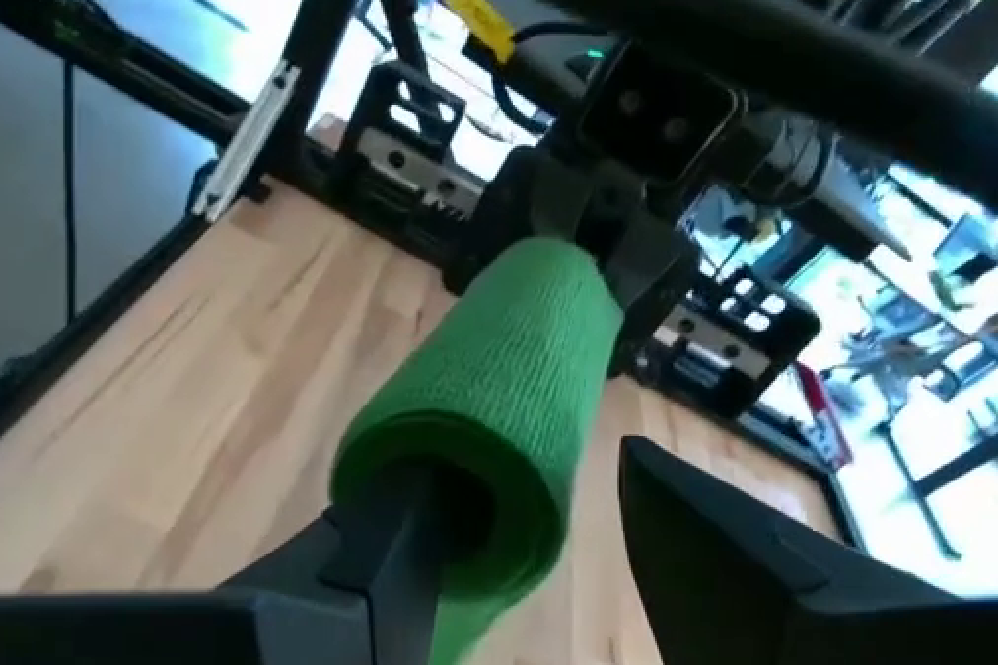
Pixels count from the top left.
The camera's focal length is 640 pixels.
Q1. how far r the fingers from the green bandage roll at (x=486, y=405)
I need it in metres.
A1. About 0.023 metres.

